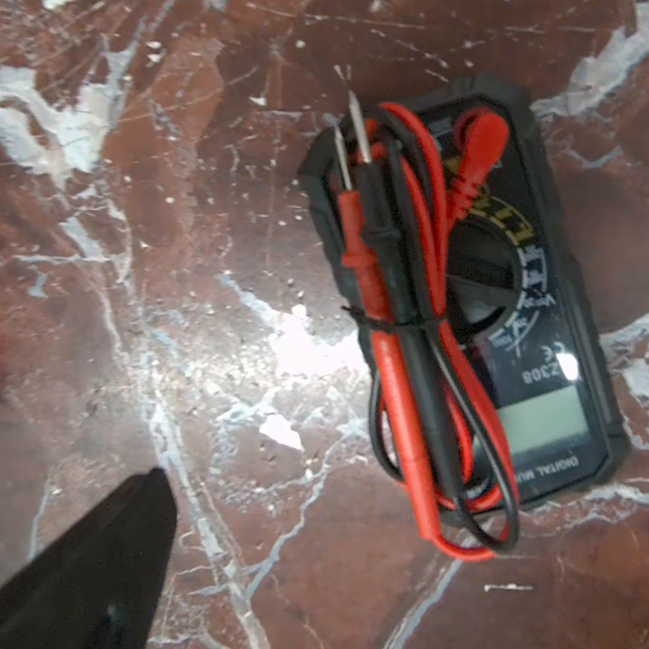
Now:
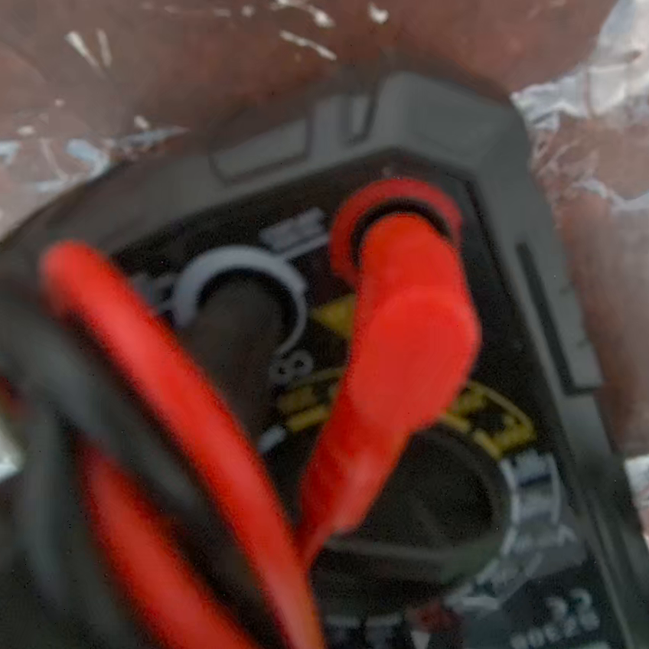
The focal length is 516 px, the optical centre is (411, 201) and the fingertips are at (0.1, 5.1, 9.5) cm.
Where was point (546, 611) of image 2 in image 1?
[541, 355]
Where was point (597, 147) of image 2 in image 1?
[572, 132]
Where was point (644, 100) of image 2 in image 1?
[595, 110]
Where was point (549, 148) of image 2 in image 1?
[548, 131]
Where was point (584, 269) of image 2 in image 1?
[567, 200]
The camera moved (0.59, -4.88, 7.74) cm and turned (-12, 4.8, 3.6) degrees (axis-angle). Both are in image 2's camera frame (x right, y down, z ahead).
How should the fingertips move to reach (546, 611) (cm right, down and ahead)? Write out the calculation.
In image 1: (541, 355)
Lens distortion: small
Corrected for the turn = (541, 355) rotated by (12, -4.8, -3.6) degrees = (497, 234)
Disparity in y = 234 - 611 = -377 px
Pixels from centre = 234 - 201 = 33 px
Depth = (focal length * move down - pixels from centre * move ahead) / disparity = (516 * (-4.88) - 33 * 7.74) / (-377) = (-2518.08 - 255.42) / (-377) = -2773.5 / (-377) = 7.4 cm
Right of the camera ≈ 1.9 cm
Down from the camera ≈ 5.5 cm
From the fingertips = (right, down, depth) - fingertips = (1.9, 5.5, 7.4) - (0.1, 5.1, 9.5) = (1.8, 0.4, -2.1) cm
Would closing now pinch that exact spot? yes
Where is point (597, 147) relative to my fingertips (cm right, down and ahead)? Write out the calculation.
In image 1: (572, 132)
Lens distortion: small
Corrected for the turn = (572, 132) rotated by (12, -4.8, -3.6) degrees = (525, 11)
Disparity in y = 11 - 147 = -136 px
Pixels from centre = 11 - 201 = -190 px
Depth = (focal length * move down - pixels from centre * move ahead) / disparity = (516 * (-4.88) - (-190) * 7.74) / (-136) = (-2518.08 - (-1470.6)) / (-136) = -1047.48 / (-136) = 7.7 cm
Right of the camera = (x - centre x) * depth / focal length = (597 - 411) * 7.7 / 516 = 2.8 cm
Down from the camera = (y - centre y) * depth / focal length = (147 - 201) * 7.7 / 516 = -0.8 cm
From the fingertips = (right, down, depth) - fingertips = (2.8, -0.8, 7.7) - (0.1, 5.1, 9.5) = (2.7, -5.9, -1.8) cm
Would closing now pinch that exact spot? no
